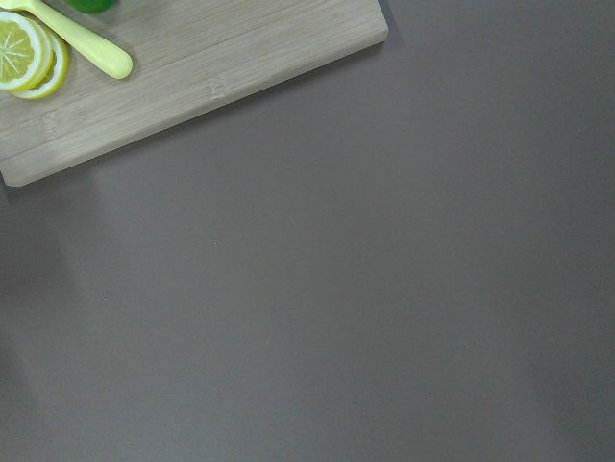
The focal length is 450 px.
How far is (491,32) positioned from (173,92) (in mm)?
262

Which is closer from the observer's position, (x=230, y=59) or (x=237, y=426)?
(x=230, y=59)

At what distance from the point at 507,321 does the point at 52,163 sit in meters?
0.392

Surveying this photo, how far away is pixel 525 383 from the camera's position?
373 millimetres

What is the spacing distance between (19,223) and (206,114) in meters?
0.182

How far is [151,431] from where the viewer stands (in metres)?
0.377

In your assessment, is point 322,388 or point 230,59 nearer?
point 230,59

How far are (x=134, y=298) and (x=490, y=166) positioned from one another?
316 mm

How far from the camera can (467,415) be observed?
1.228 feet

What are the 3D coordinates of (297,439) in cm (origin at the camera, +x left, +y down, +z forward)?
(0.9, 17.3, 37.6)

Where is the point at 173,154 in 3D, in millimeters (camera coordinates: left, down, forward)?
(111, -66, 371)

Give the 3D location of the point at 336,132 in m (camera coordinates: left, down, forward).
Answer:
(-0.024, -0.083, 0.369)

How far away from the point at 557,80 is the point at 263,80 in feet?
0.787

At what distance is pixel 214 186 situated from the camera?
37.1 cm

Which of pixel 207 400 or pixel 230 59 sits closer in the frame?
pixel 230 59

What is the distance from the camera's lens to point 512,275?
1.215ft

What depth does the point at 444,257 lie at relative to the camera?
370 mm

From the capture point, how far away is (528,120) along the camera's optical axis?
0.366m

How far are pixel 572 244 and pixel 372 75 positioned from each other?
216mm

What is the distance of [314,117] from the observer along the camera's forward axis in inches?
14.50

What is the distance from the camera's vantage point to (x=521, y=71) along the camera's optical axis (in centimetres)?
36.5
